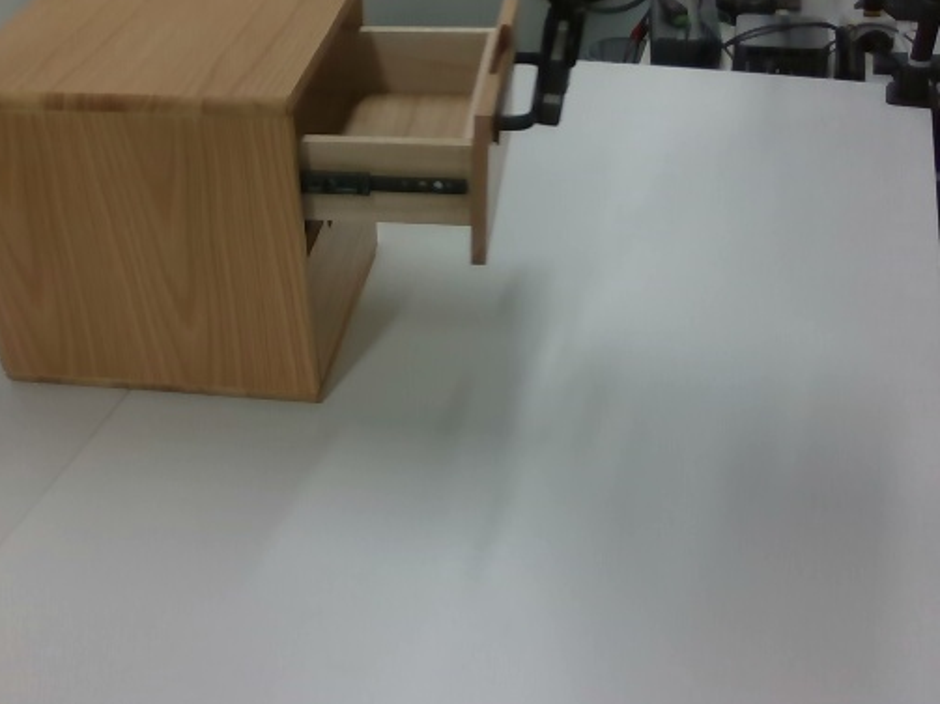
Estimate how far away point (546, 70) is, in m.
1.020
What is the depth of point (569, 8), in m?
0.996
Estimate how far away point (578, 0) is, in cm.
99.2
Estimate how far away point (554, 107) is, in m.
1.079
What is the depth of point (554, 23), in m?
1.004
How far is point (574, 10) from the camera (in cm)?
99.9
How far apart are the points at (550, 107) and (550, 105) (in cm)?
0.2
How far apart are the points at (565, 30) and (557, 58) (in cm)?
2.8
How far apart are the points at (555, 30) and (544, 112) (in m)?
0.095
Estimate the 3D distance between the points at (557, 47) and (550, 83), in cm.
4.9
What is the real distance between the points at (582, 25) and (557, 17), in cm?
3.1
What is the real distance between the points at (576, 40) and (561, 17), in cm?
3.6
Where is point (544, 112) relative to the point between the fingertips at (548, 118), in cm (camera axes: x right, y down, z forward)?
-0.7, -0.2, -1.8
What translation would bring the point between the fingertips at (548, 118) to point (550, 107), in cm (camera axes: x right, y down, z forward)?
-0.2, -0.6, -2.3
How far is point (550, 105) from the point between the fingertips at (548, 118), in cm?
2.5
